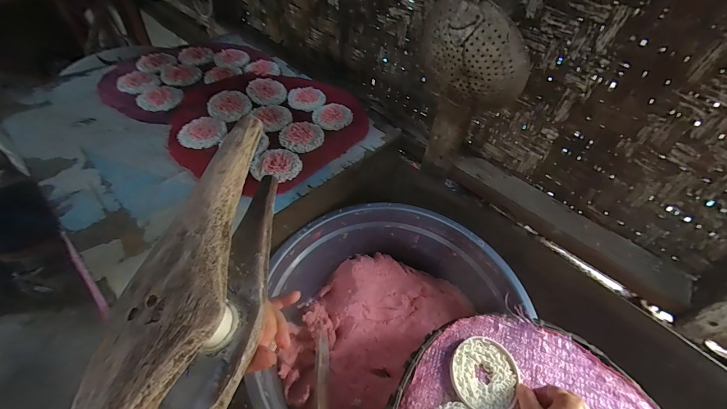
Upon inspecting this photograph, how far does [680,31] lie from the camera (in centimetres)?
43.7

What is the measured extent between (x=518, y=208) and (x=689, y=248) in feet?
0.905

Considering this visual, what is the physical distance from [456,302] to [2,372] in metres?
1.532

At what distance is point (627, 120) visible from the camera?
0.535m

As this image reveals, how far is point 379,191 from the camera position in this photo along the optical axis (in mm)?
670

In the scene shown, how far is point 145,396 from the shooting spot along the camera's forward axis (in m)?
0.159

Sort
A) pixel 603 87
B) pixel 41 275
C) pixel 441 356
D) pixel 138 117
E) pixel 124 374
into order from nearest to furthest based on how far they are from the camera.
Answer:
pixel 124 374 < pixel 441 356 < pixel 603 87 < pixel 138 117 < pixel 41 275

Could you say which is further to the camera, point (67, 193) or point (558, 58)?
point (558, 58)

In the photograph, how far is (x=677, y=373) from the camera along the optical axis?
1.550 ft

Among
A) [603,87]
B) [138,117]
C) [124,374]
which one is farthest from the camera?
[138,117]

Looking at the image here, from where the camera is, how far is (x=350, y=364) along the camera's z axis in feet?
1.672

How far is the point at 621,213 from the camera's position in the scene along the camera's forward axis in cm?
60.4

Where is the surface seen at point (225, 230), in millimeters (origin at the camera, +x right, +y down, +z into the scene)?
(-92, 17, 210)

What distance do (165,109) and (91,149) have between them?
0.141 m

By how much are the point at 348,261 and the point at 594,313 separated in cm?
44.1

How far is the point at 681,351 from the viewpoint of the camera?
468 mm

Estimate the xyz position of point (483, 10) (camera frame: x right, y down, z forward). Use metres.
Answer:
(0.153, -0.247, 0.403)

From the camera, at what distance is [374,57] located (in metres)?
0.812

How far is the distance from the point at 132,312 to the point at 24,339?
149.2 cm

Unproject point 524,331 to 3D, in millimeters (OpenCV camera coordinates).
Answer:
(225, 177, 442)

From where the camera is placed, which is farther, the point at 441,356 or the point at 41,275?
the point at 41,275

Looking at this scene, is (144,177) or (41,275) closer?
(144,177)

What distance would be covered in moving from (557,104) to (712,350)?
0.551 m
